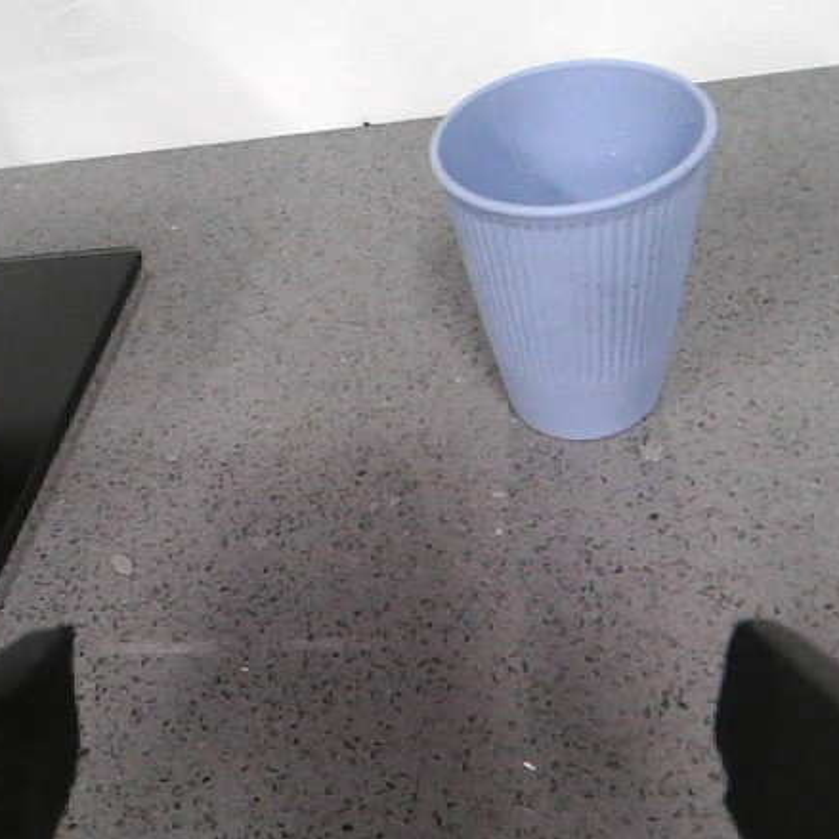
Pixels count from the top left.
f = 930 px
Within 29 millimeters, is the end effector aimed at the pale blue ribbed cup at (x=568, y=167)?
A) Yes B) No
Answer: B
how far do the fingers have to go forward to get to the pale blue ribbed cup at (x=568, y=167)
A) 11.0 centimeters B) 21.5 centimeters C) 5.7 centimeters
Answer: B
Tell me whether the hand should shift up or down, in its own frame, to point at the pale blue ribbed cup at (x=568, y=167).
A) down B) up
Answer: B
